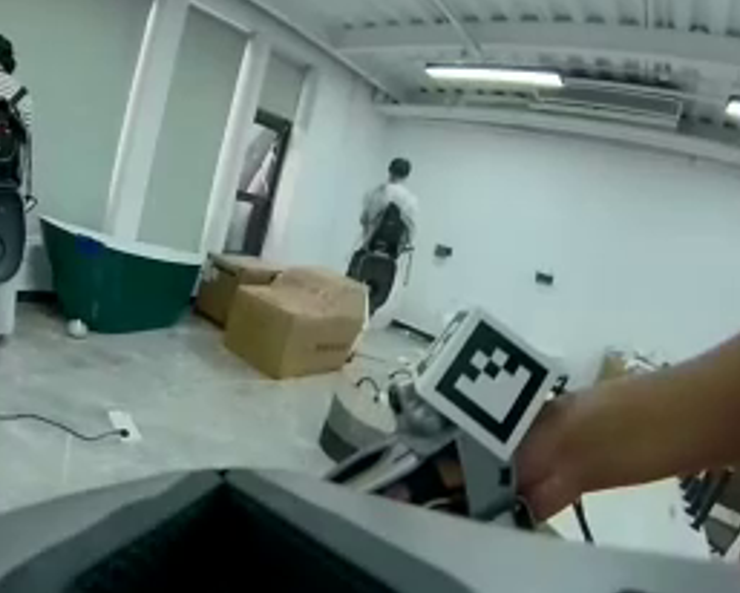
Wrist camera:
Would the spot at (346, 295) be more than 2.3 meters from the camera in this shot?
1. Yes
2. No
1.

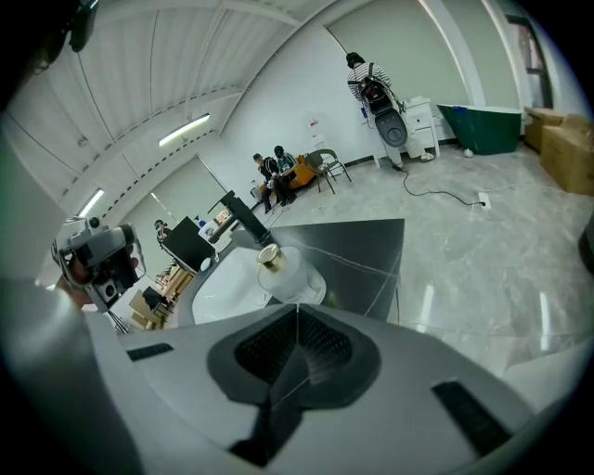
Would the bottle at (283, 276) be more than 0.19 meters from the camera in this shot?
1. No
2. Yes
1.

